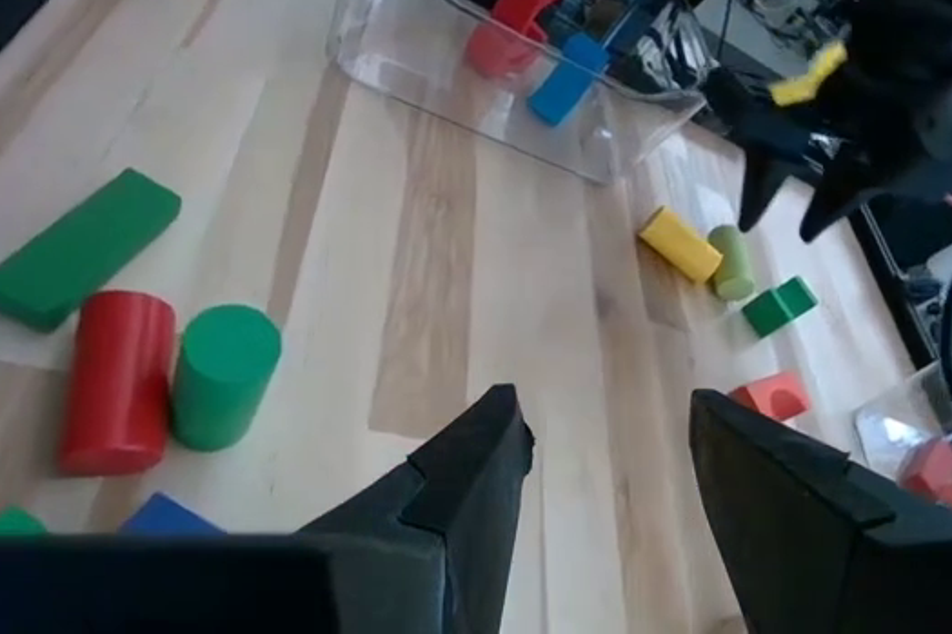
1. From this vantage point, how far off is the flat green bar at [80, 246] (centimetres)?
22.3 centimetres
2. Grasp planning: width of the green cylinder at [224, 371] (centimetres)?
2.8 centimetres
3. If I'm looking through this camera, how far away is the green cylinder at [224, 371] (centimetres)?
18.4 centimetres
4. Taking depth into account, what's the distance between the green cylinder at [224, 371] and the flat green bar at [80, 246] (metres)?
0.097 metres
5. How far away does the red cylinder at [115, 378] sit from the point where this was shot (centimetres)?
19.5 centimetres
